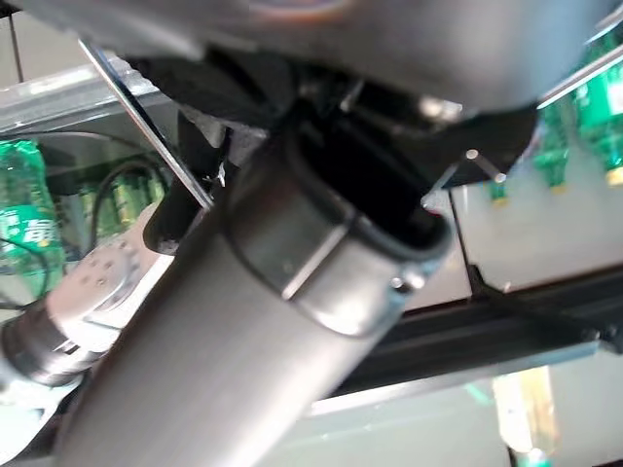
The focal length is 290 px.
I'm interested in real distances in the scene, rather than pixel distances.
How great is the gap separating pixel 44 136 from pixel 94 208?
0.21m

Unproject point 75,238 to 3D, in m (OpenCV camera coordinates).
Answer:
(-0.487, -0.015, 0.581)

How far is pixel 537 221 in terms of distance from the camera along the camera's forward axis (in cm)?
58.7

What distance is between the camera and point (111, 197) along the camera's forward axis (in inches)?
21.83

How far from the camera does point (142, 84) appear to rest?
0.33 metres

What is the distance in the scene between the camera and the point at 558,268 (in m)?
0.59

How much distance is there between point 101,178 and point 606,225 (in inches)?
38.93

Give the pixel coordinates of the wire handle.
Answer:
(146, 125)

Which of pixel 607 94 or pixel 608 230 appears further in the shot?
pixel 608 230

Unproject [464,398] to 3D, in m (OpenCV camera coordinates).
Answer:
(0.306, 0.315, 0.603)

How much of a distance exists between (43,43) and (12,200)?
32.6 cm

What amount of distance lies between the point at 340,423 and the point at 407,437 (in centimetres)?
14.2

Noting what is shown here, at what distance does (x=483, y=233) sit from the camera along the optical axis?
594 millimetres

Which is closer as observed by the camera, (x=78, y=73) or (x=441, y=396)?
(x=78, y=73)

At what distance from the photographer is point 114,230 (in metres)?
0.56

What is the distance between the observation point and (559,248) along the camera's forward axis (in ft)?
1.92

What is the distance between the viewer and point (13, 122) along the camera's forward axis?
335 millimetres
